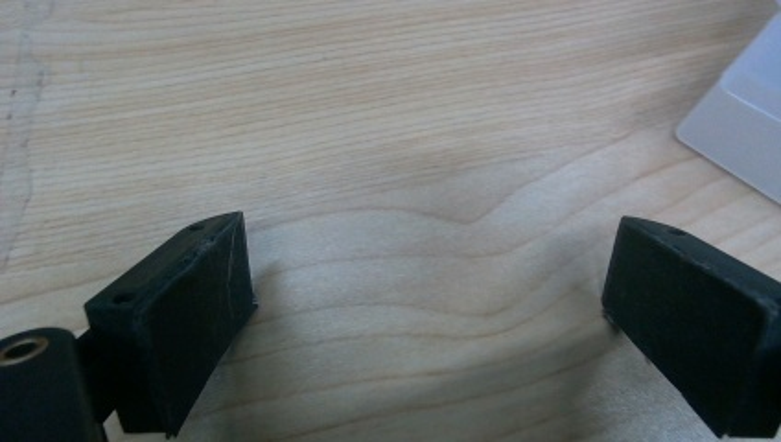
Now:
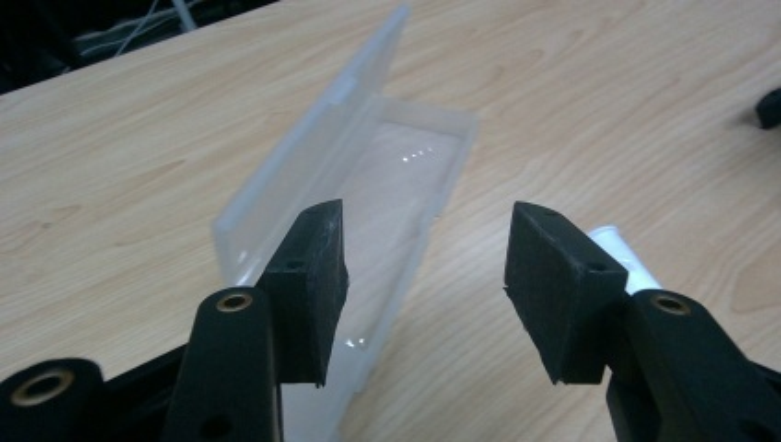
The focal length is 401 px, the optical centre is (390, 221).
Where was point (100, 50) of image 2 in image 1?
out of view
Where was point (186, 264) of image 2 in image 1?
[434, 36]
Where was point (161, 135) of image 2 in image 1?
out of view
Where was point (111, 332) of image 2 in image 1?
[312, 104]
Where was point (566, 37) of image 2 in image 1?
out of view
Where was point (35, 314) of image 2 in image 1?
[194, 45]
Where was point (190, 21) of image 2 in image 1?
out of view
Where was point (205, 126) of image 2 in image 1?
out of view
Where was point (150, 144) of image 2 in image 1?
out of view
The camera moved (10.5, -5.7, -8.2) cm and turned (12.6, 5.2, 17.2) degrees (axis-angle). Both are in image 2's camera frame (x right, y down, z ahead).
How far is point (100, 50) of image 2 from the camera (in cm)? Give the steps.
Match in image 1: out of view, so can't triangulate
Depth ≈ 155.7 cm
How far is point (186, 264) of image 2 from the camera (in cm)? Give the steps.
Match in image 1: (434, 36)
Lens distortion: small
With the camera's turn undone = (434, 36) rotated by (-12.6, -5.2, -17.2) degrees = (356, 134)
Disparity in x = 356 − 186 = 170 px
Pixels from centre = 356 − 390 = -34 px
Depth = (focal length × move right − pixels from centre × move ahead) / disparity = (401 × 10.5 − (-34) × (-8.2)) / 170 = (4210.5 − 278.8) / 170 = 3931.7 / 170 = 23.1 cm
